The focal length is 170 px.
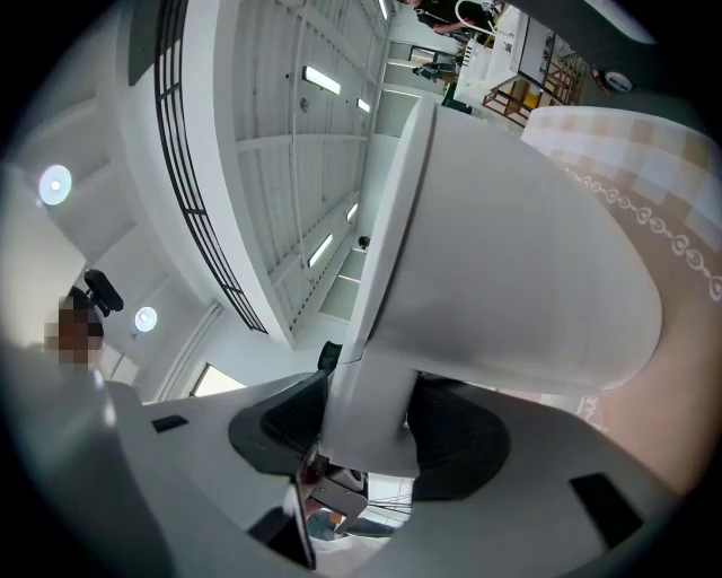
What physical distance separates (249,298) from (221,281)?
0.795m

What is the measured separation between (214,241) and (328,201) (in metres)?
2.802

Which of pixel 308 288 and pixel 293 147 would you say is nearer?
pixel 293 147

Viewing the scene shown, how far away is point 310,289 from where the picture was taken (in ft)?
14.258

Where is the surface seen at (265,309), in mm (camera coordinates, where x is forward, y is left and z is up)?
(2587, 1614, -353)

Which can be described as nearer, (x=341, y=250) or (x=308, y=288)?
(x=308, y=288)

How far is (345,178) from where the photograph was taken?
438.2cm

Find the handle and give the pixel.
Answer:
(372, 406)

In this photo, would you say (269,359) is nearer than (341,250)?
Yes

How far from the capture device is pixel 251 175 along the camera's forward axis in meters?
1.600

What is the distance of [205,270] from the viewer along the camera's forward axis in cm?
250.2

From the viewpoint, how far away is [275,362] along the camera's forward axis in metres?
3.411

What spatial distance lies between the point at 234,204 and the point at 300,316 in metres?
3.206

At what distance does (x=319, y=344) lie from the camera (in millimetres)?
3850

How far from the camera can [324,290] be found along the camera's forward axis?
4695mm

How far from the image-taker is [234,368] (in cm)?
310.2

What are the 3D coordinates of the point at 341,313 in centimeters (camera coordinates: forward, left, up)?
(450.8, 58.7, -66.3)

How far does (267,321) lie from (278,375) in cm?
138.9
